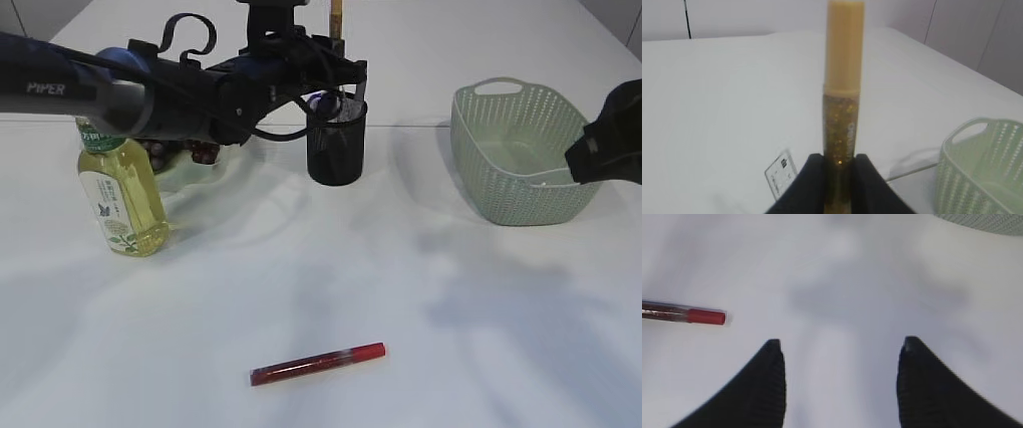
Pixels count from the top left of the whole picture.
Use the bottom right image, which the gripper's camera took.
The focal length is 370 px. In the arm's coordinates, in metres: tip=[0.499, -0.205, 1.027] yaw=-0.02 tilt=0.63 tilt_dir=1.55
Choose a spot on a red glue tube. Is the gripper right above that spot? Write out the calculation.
Red glue tube: pixel (658, 313)
Spot straight below the gripper: (834, 347)
Offset right in the picture ≈ -0.166 m
Offset up in the picture ≈ 0.033 m
Picture right, in the arm's axes = (cos(yaw), sin(yaw)) = (cos(-0.02), sin(-0.02)) = (1.000, -0.020)
Picture up, in the arm's axes = (-sin(yaw), cos(yaw)) = (0.020, 1.000)
Move = offset right × picture right + offset up × picture up = -0.166 × (1.000, -0.020) + 0.033 × (0.020, 1.000) = (-0.165, 0.036) m
New position = tip + move = (0.499, -0.205) + (-0.165, 0.036) = (0.334, -0.169) m
Distance to move = √((-0.165)² + 0.036²) = 0.169 m
Lined up (within 0.02 m)? 0.169 ≥ 0.02, so no
